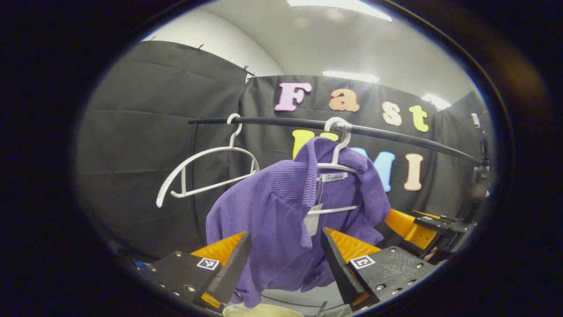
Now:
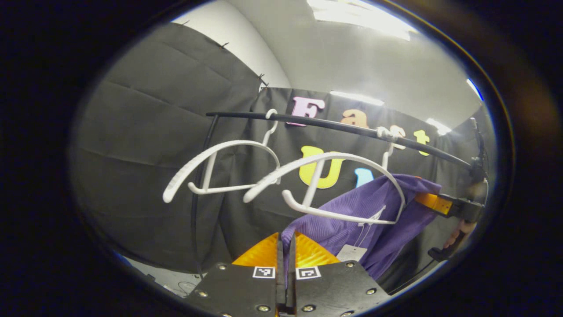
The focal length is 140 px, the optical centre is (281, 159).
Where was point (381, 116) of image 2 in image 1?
[372, 94]
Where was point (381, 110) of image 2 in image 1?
[371, 87]
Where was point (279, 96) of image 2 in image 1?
[266, 84]
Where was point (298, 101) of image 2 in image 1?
[285, 86]
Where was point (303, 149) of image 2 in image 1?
[294, 133]
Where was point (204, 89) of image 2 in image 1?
[189, 92]
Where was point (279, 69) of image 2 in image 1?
[265, 56]
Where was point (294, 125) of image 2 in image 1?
[283, 111]
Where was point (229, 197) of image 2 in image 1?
hidden
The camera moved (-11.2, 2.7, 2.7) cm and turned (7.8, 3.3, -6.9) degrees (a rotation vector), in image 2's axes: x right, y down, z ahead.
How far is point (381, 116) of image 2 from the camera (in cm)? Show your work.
In image 1: (372, 94)
Lens distortion: too large to triangulate
Estimated depth ≈ 92.3 cm
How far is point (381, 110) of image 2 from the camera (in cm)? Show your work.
In image 1: (371, 87)
Lens distortion: too large to triangulate
Estimated depth ≈ 94.0 cm
